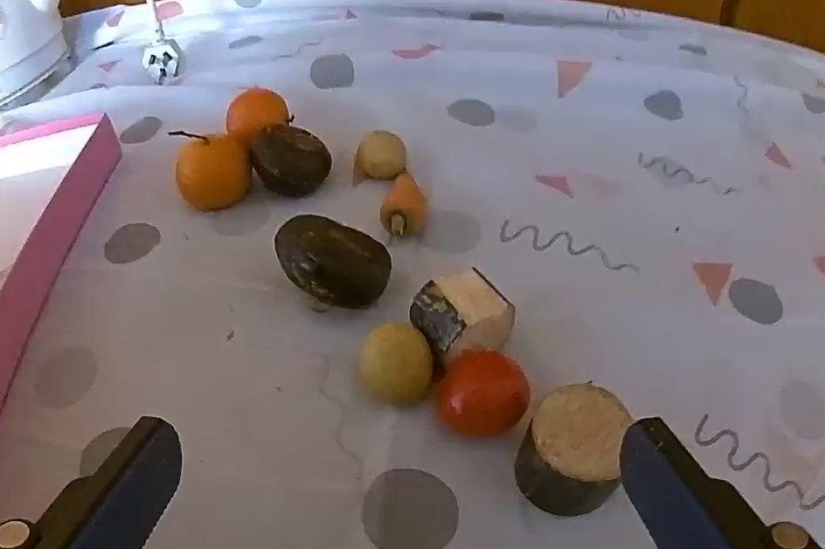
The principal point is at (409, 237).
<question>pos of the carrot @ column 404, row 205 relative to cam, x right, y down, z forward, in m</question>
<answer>(0.002, -0.025, 0.241)</answer>
